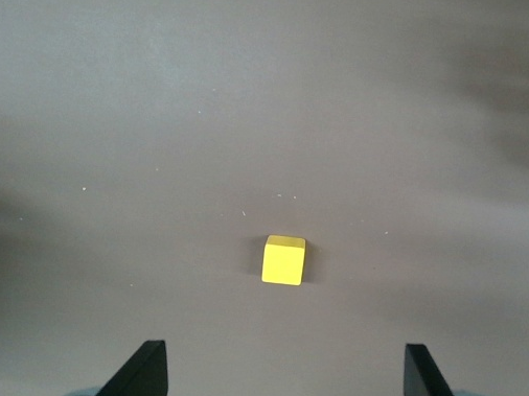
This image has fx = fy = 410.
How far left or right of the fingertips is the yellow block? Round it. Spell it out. left by one inch
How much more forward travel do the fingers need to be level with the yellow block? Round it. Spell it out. thirteen inches
